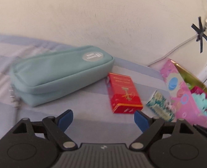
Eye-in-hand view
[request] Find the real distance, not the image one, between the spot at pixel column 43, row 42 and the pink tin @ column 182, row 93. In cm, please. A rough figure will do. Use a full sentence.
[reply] distance from the spot at pixel column 43, row 42 to the pink tin @ column 182, row 93 is roughly 41 cm
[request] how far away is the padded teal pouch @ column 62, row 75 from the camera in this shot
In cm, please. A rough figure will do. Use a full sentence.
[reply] Looking through the camera, the padded teal pouch @ column 62, row 75 is about 16 cm away.
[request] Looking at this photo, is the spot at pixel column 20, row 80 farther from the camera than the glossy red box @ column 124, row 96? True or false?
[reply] false
